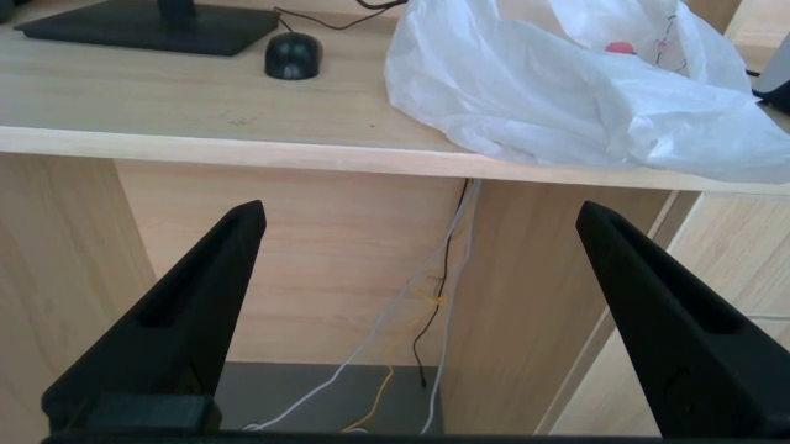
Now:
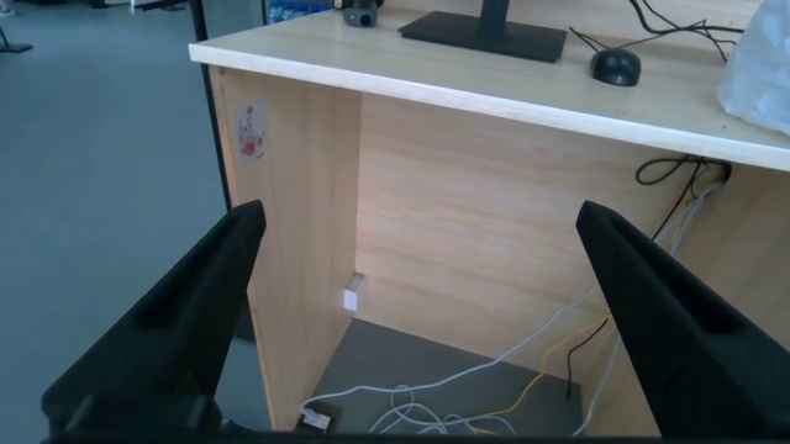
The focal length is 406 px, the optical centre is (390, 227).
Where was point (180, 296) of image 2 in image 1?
on the gripper
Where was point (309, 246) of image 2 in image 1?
[47, 309]
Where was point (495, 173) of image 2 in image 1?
[282, 178]
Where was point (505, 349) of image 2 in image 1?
[350, 353]
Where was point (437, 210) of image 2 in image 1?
hidden
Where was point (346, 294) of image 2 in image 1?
hidden
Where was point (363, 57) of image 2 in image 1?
out of view
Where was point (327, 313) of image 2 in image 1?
hidden
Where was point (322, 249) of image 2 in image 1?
[83, 305]
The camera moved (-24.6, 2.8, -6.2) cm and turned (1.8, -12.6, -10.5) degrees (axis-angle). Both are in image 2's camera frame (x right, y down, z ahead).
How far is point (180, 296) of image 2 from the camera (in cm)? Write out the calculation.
Match in image 1: it moves with the camera, so can't triangulate
Estimated depth ≈ 9.1 cm
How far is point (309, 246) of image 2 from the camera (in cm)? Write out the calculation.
Match in image 1: (47, 309)
Lens distortion: small
Without the rotation = (47, 309) rotated by (-1.8, 12.6, 10.5) degrees = (168, 262)
Parallax in x = 168 - 309 = -141 px
Pixels from centre = 168 - 390 = -222 px
Depth = (focal length · move right - pixels from centre · move ahead) / parallax = (406 · (-24.6) - (-222) · (-6.2)) / (-141) = (-9987.6 - 1376.4) / (-141) = -11364 / (-141) = 80.6 cm
